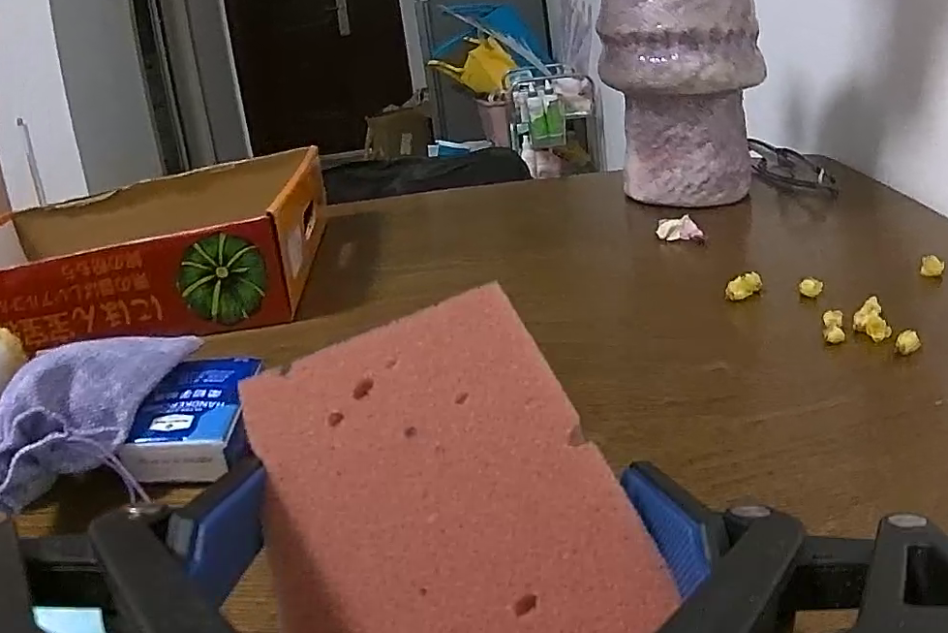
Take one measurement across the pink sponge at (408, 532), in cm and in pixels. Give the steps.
Physical span: about 6.2 cm
Edges: (273, 587), (602, 455)
Apparent span = sqrt((602 - 273)^2 + (587 - 455)^2) = 354 px
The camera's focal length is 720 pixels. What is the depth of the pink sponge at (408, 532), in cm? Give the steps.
Distance = focal length * physical span / apparent span = 720 * 6.2 / 354 = 12.6 cm
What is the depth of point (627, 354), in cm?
34.6
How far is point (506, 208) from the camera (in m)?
0.601
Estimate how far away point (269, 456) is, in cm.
13.8
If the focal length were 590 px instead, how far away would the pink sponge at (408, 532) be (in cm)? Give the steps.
Distance = focal length * physical span / apparent span = 590 * 6.2 / 354 = 10.3 cm
